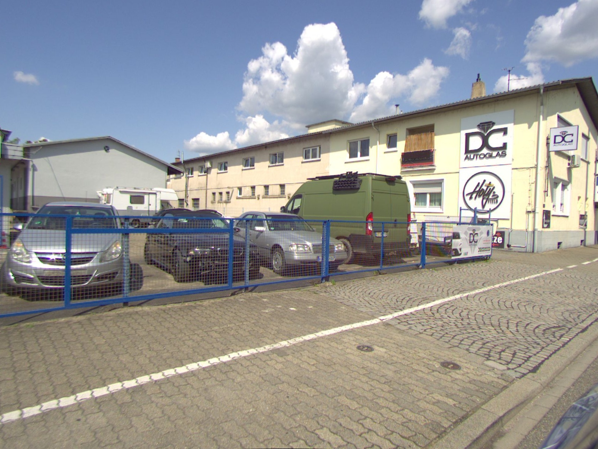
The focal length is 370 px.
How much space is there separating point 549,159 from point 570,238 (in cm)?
510

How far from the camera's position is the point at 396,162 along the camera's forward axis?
2265cm

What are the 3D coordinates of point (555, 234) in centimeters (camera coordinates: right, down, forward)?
(1219, 47, 1807)

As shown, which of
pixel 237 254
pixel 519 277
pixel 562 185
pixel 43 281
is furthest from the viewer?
pixel 562 185

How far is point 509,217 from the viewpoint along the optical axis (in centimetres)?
1810

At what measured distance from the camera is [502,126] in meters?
18.2

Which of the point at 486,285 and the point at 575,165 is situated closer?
the point at 486,285

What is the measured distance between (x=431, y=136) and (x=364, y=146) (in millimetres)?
8359

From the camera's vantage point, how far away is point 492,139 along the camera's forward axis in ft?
61.0

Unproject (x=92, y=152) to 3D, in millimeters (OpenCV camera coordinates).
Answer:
(-17159, -5723, 30215)

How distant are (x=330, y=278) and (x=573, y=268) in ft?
28.3

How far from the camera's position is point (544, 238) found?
17032 millimetres

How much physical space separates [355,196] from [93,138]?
27415 mm

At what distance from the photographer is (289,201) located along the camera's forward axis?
13.0 meters

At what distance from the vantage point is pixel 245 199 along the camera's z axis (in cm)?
3458

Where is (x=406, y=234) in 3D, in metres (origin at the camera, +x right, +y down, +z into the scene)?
(3.24, 0.29, 11.31)

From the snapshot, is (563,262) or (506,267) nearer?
(506,267)

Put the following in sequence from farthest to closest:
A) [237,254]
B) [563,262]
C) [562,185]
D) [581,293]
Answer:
[562,185] → [563,262] → [581,293] → [237,254]

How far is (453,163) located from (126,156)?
2637 centimetres

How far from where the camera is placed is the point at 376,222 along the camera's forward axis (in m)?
8.83

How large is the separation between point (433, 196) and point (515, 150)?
4.75m

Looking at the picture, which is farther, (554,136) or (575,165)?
(575,165)

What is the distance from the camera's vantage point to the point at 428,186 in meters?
21.3
